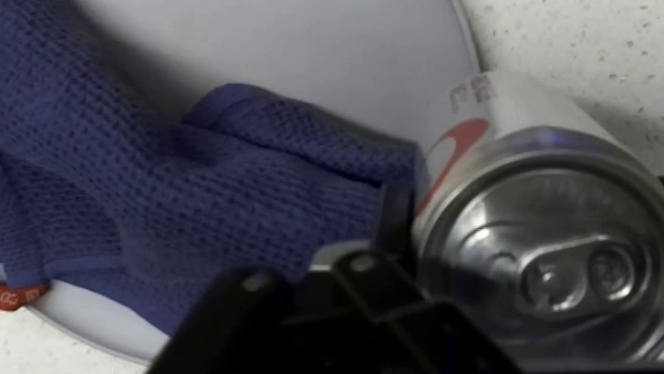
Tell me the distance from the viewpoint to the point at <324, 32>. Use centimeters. 29.0 centimeters.
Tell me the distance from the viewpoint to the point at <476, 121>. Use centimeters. 16.4 centimeters.
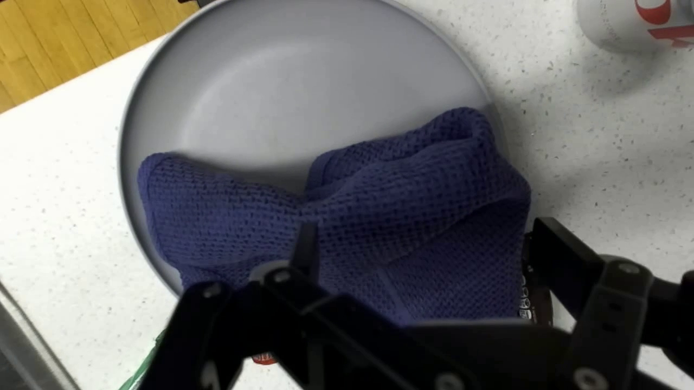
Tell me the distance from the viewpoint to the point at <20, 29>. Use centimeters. 111.1 centimeters.
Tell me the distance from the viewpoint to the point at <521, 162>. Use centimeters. 27.0 centimeters.
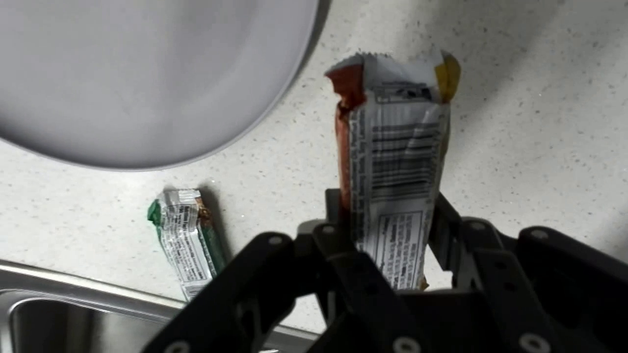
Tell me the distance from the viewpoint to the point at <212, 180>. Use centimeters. 27.3 centimeters.
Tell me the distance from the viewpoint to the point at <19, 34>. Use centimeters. 21.0 centimeters.
